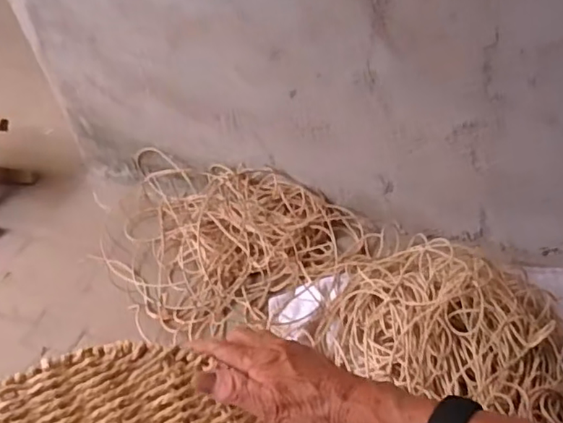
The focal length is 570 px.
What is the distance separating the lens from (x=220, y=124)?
1285mm

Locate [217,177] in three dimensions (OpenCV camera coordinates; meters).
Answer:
(-0.143, -0.073, 1.369)

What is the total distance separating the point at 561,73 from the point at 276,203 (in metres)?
0.634

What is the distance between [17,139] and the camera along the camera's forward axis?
168.0 centimetres

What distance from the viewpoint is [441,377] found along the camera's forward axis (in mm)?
951

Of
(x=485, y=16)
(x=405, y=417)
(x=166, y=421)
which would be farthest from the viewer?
(x=485, y=16)

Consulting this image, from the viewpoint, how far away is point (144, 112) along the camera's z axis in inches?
52.25

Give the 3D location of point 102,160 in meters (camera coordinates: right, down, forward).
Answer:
(-0.436, -0.117, 1.503)

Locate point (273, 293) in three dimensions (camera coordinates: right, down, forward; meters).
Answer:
(-0.014, 0.178, 1.211)

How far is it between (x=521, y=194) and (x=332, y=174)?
0.410 m

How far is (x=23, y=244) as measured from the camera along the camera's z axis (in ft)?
4.561

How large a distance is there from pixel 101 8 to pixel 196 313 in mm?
602

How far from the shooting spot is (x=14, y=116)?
69.96 inches

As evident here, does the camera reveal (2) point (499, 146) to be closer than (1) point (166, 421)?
No

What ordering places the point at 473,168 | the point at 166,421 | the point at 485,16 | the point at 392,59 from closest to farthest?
the point at 166,421, the point at 485,16, the point at 392,59, the point at 473,168

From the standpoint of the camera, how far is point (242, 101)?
4.014 feet

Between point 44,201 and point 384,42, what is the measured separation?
0.933 m

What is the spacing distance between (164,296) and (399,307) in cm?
50.6

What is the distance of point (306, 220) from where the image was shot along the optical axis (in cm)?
130.4

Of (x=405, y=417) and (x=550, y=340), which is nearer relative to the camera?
(x=405, y=417)

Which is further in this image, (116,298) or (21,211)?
(21,211)

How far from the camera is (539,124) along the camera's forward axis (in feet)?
3.405

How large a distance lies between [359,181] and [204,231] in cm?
36.6
